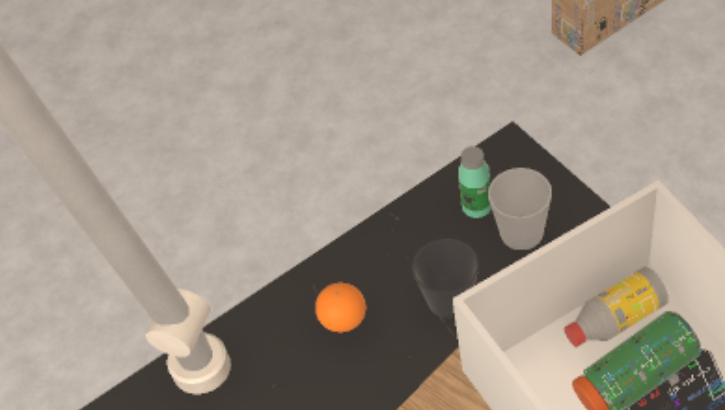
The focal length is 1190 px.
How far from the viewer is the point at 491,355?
1328 millimetres

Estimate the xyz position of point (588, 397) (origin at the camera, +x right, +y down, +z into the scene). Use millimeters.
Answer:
(250, 215, 1295)

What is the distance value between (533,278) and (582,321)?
0.10m

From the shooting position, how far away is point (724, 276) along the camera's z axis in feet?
4.48

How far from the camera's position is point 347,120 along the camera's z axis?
111.52 inches

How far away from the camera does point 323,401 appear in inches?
58.98

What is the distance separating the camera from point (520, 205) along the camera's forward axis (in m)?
1.61

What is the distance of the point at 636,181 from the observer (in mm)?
2609

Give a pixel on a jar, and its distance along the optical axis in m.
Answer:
(636,366), 1.297 m

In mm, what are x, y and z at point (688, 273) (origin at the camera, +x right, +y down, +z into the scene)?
(408, 85, 1450)

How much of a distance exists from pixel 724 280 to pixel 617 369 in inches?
7.39

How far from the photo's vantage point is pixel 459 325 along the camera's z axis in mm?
1393

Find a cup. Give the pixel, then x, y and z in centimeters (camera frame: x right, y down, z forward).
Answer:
[520,200], at (21.5, -0.7, 160.5)

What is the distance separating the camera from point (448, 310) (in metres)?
1.52

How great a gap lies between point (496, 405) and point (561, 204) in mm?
343
